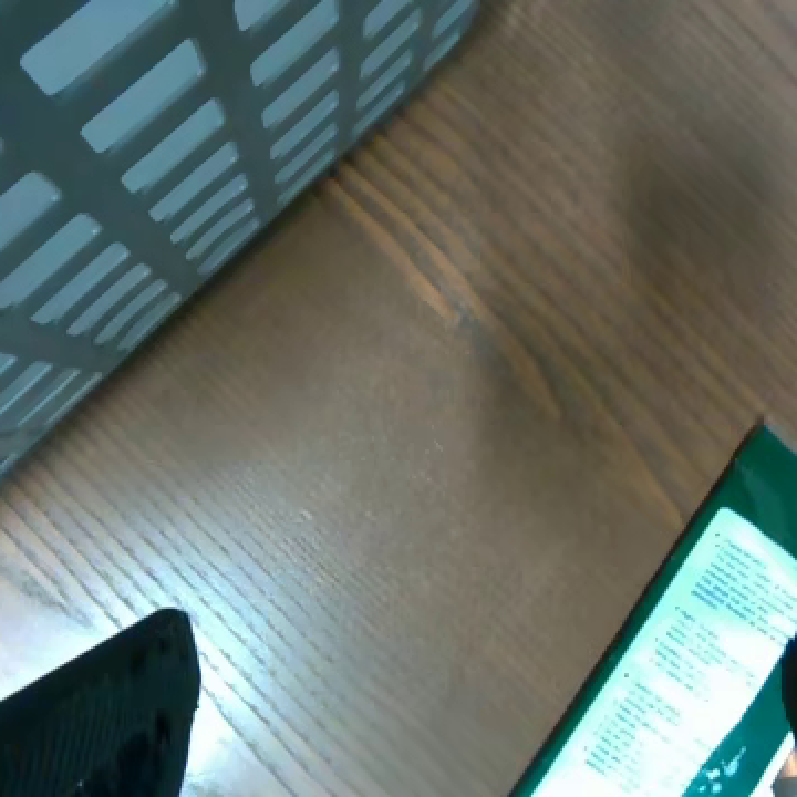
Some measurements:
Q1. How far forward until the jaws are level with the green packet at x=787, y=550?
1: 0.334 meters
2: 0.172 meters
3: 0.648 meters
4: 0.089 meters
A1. 2

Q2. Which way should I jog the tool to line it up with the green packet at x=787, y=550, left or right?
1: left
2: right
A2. 2

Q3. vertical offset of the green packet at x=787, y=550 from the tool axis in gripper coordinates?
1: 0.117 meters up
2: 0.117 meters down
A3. 2

